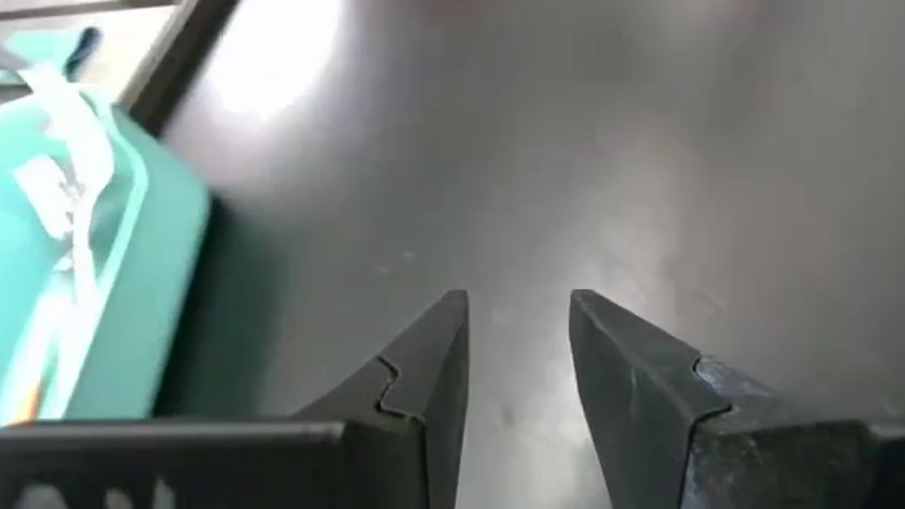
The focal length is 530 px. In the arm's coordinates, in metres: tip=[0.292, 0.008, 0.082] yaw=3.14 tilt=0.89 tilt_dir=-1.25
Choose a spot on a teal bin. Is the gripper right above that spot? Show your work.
Teal bin: at (55, 281)
Where the gripper would land: (596, 388)
Gap right in the image ≈ -0.325 m
Gap up in the image ≈ 0.083 m
Image right, in the arm's axes = (cos(yaw), sin(yaw)) = (cos(3.14), sin(3.14)) = (-1.000, 0.002)
Image up, in the arm's axes = (-sin(yaw), cos(yaw)) = (-0.002, -1.000)
Move = gap right * image right + gap up * image up = -0.325 * (-1.000, 0.002) + 0.083 * (-0.002, -1.000) = (0.325, -0.084) m
Target = tip + move = (0.292, 0.008) + (0.325, -0.084) = (0.617, -0.076) m
Distance to move = sqrt(0.325^2 + (-0.084)^2) = 0.336 m
Lined up (within 0.02 m)? 0.336 >= 0.02, so no
